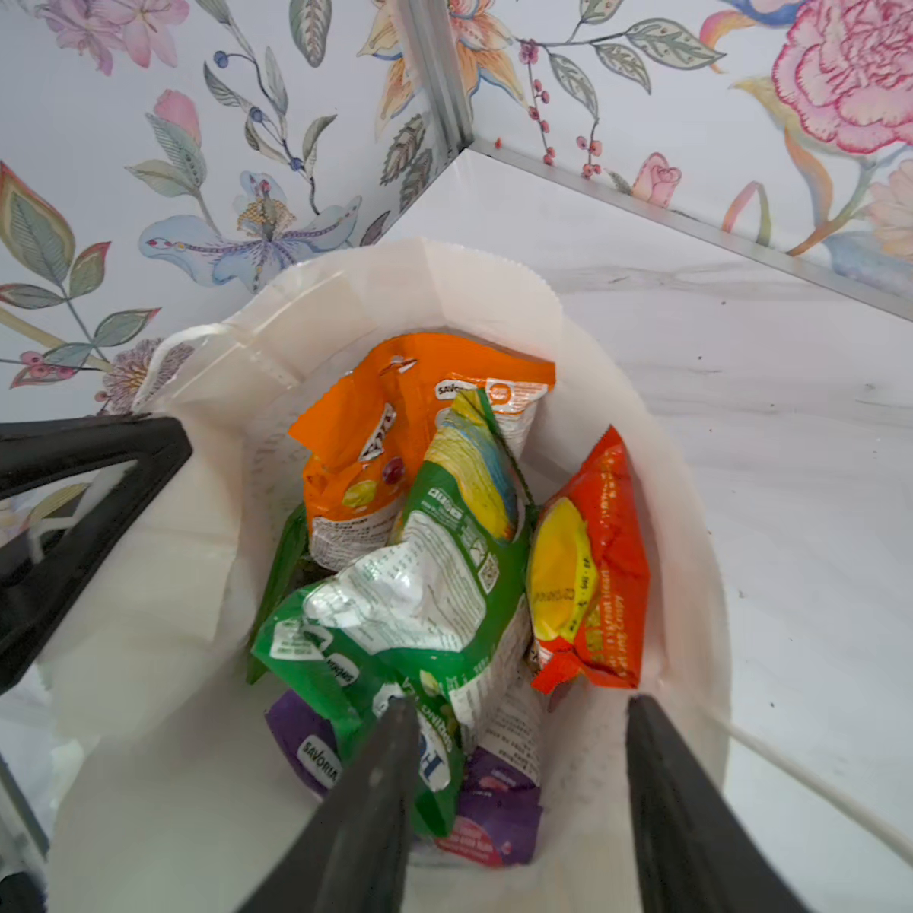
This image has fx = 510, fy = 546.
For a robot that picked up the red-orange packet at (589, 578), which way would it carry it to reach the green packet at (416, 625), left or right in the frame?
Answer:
left
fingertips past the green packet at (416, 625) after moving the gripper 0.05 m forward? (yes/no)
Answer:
no
